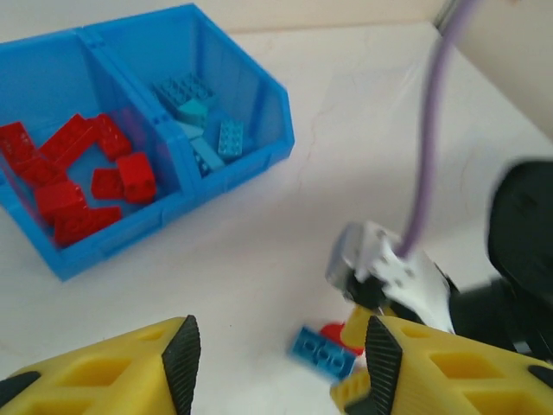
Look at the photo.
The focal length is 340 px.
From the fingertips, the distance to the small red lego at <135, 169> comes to 12.8 in.
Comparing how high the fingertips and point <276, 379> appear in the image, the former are higher.
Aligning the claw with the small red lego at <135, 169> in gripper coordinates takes 6.2 in left and 2.0 in down.
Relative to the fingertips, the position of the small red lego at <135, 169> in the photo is higher.
